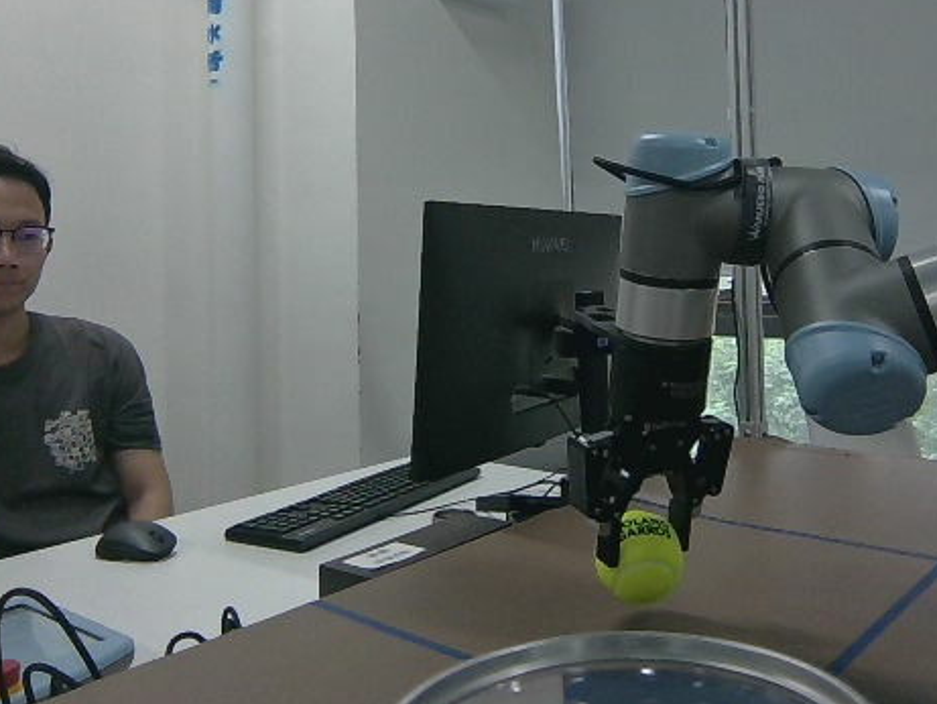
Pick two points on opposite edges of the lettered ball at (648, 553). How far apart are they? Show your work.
Physical size ≈ 6.7 cm
Edges: (620, 598), (668, 523)
Size in the image = sqrt((668 - 620)^2 + (598 - 523)^2) = 89 px
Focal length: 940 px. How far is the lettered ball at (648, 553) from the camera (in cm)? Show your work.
Distance = focal length * physical size / size in the image = 940 * 6.7 / 89 = 70.8 cm
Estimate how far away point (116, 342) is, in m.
1.699
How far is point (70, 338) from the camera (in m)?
1.628
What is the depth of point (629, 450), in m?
0.700
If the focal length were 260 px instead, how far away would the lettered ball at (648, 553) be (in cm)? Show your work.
Distance = focal length * physical size / size in the image = 260 * 6.7 / 89 = 19.6 cm
